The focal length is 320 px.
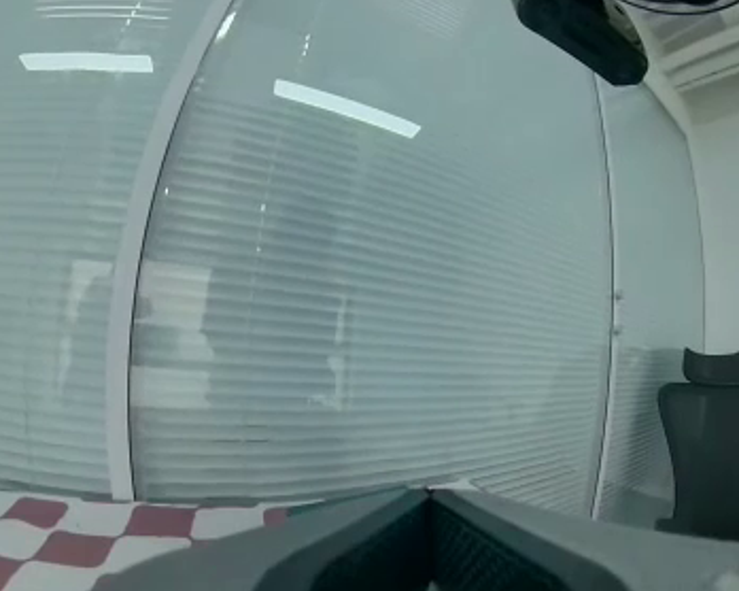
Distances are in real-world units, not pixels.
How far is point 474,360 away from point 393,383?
159 mm

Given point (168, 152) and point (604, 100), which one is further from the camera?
point (604, 100)

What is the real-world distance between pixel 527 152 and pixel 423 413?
0.602 meters

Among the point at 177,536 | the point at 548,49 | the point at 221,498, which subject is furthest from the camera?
the point at 548,49

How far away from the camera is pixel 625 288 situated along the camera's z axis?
0.735m

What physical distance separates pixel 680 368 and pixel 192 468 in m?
1.521

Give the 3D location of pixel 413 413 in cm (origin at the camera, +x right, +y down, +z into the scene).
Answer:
(6.7, 18.8, 48.4)

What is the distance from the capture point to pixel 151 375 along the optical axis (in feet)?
1.229

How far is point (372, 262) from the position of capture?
0.491m

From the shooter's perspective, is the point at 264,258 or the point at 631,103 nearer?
the point at 264,258

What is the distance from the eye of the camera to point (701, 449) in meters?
0.530

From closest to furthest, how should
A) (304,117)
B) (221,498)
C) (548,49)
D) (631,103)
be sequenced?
(221,498), (304,117), (548,49), (631,103)

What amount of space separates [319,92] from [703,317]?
1.758 metres

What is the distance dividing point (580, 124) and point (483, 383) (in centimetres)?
78.6

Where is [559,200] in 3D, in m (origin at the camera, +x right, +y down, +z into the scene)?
(0.436, -0.233, 0.660)

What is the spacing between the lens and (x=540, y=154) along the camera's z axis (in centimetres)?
65.5

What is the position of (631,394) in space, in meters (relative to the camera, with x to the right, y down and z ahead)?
(0.756, 0.277, 0.712)

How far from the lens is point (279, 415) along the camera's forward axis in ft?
1.381

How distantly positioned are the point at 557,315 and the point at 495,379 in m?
0.223

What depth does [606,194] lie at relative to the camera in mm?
743

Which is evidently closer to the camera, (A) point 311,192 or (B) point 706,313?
(A) point 311,192

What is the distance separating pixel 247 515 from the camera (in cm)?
35.2

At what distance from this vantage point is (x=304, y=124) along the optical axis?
47.7 cm
